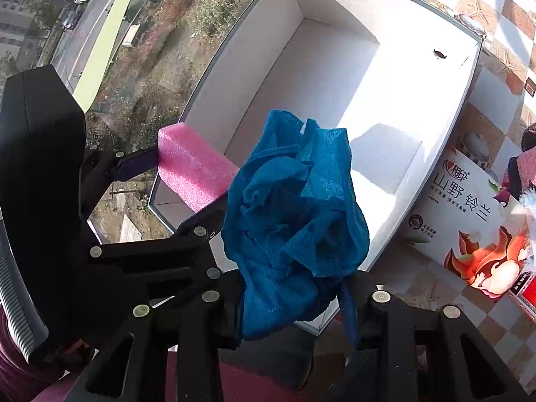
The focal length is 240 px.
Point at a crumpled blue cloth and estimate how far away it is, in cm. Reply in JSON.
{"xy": [295, 220], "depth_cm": 8.7}
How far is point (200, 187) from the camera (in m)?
0.149
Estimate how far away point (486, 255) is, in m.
0.154
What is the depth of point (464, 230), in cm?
16.1
